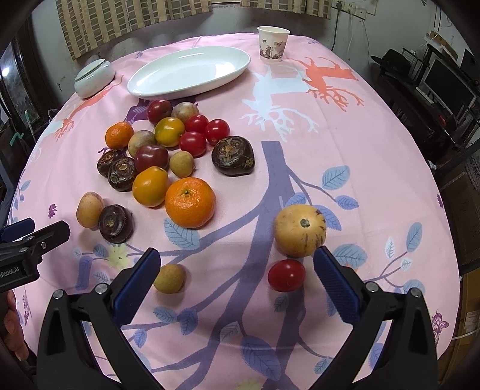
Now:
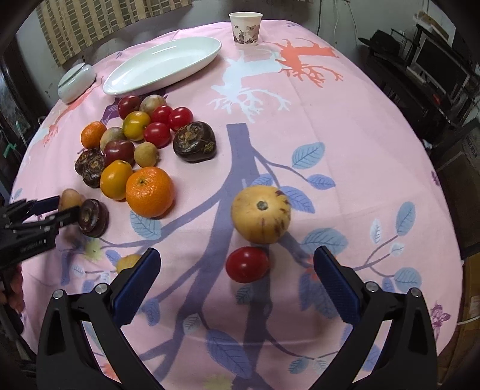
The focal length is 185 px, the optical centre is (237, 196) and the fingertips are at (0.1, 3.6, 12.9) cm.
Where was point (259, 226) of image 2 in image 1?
[303, 241]
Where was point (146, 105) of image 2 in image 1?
[179, 112]
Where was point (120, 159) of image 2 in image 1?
[156, 165]
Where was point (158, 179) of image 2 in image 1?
[203, 191]
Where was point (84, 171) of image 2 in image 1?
[111, 172]
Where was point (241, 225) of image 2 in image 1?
[286, 240]
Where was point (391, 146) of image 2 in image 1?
[404, 171]
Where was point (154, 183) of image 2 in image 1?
[201, 195]
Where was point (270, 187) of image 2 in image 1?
[309, 207]
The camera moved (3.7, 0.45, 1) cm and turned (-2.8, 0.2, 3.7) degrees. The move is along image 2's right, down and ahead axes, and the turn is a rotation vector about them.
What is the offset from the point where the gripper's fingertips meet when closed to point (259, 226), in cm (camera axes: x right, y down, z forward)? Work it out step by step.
Match in image 1: (303, 241)
Lens distortion: too large to triangulate
Estimated depth ≈ 12.5 cm
Right of the camera = (x − centre x) × depth ÷ focal length = (259 − 237) × 12.5 ÷ 185 = 1.5 cm
Down from the camera = (y − centre y) × depth ÷ focal length = (226 − 196) × 12.5 ÷ 185 = 2.0 cm
From the fingertips = (right, down, depth) − fingertips = (1.5, 2.0, 12.5) − (0.1, 3.6, 12.9) = (1.4, -1.6, -0.4) cm
Is that point where the fingertips would close? maybe
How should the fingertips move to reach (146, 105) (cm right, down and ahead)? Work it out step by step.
Match in image 1: (179, 112)
Lens distortion: too large to triangulate
Estimated depth ≈ 20.5 cm
Right of the camera ≈ -12.3 cm
Down from the camera ≈ -12.2 cm
From the fingertips = (right, down, depth) − fingertips = (-12.3, -12.2, 20.5) − (0.1, 3.6, 12.9) = (-12.4, -15.8, 7.6) cm
Is that point where the fingertips would close? no
